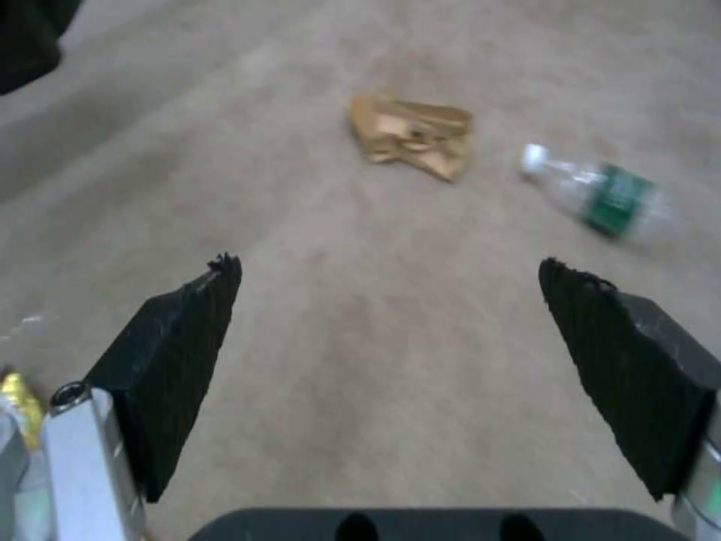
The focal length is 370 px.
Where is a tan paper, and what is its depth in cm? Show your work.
Pixel: (412, 136)
Opposite edges: (351, 129), (468, 146)
Span in pixels = sqrt((468 - 351)**2 + (146 - 129)**2) = 118 px
True span ~ 16.6 cm
Distance from the camera = focal length * true span / span in pixels = 370 * 16.6 / 118 = 52.1 cm
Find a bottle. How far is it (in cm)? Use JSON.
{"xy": [601, 197], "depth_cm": 46.7}
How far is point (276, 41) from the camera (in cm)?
64.5
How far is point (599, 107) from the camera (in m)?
0.633
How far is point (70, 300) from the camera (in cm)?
38.3
